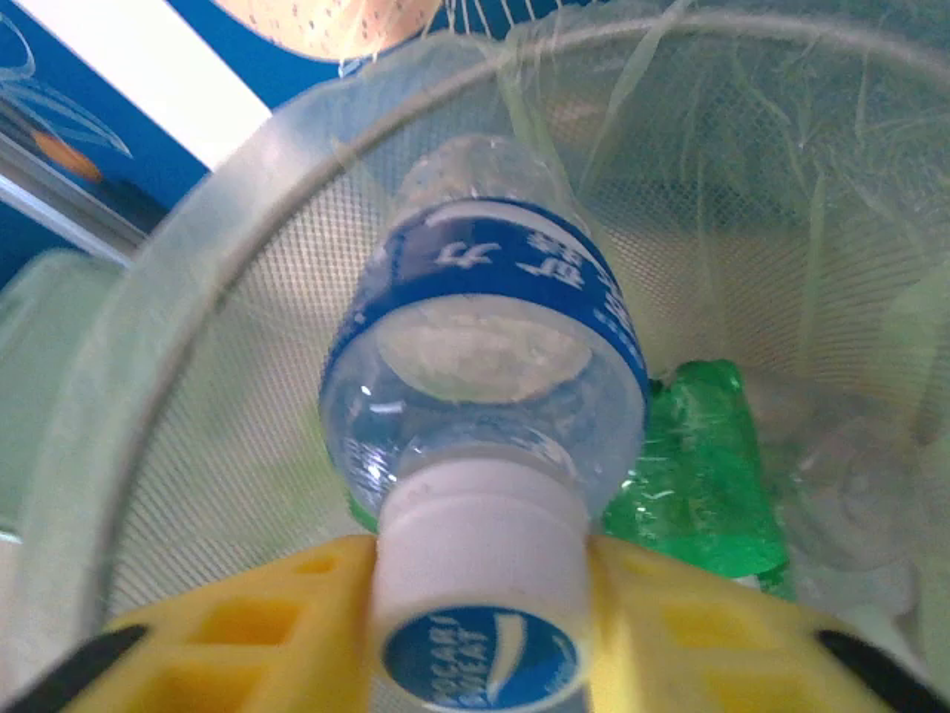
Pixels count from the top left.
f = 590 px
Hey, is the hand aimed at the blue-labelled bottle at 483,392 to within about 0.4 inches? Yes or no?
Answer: no
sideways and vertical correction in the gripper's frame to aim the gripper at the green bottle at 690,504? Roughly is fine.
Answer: right 3 inches, down 2 inches
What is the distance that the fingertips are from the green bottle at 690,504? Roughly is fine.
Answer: 4 inches
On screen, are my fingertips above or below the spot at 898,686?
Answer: above
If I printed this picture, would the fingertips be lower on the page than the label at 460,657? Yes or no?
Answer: no
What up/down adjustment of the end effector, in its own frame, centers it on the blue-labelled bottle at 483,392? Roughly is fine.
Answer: up 1 inch
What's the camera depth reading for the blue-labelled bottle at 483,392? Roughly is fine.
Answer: 4 inches
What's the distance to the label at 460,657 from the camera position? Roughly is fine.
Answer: 3 inches
